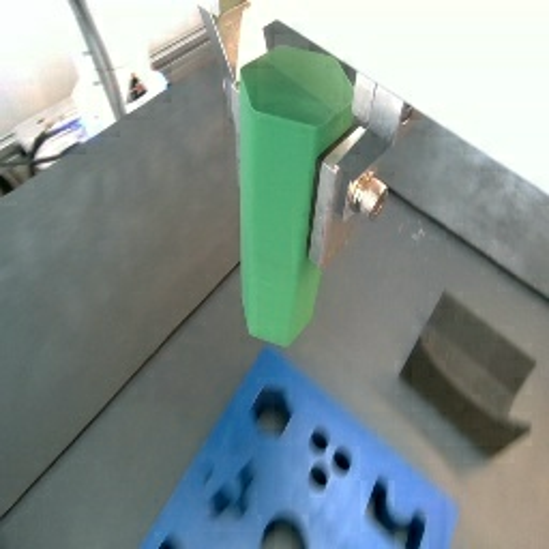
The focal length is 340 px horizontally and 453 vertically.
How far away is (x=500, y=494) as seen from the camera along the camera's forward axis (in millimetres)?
369

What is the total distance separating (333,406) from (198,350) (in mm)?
188

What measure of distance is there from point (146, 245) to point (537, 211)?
55.2 centimetres

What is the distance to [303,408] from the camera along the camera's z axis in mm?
363

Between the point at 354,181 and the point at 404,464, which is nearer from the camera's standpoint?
the point at 354,181

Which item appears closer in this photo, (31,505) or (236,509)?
(236,509)

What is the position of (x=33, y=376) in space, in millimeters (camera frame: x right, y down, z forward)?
(-257, 82, 363)

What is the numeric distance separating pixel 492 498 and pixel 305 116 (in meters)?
0.411

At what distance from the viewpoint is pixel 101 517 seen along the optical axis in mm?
356

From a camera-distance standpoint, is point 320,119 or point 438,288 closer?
point 320,119

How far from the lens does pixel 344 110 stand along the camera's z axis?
119 mm

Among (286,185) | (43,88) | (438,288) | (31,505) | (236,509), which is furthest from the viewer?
(43,88)

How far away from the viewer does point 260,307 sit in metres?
0.177

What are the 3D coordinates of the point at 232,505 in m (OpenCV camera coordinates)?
(-0.033, 0.161, 0.313)

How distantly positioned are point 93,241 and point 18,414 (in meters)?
0.160

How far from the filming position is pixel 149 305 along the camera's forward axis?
0.436 meters

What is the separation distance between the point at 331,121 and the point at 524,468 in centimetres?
43.2

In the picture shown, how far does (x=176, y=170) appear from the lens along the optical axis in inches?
17.90

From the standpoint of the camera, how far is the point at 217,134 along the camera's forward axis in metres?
0.487

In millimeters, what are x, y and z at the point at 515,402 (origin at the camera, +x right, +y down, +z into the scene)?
(311, 118, 417)

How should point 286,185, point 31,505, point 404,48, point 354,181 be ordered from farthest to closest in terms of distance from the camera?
point 31,505 → point 286,185 → point 354,181 → point 404,48

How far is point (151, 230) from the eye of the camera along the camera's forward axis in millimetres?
436

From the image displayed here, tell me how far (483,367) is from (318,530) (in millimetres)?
277
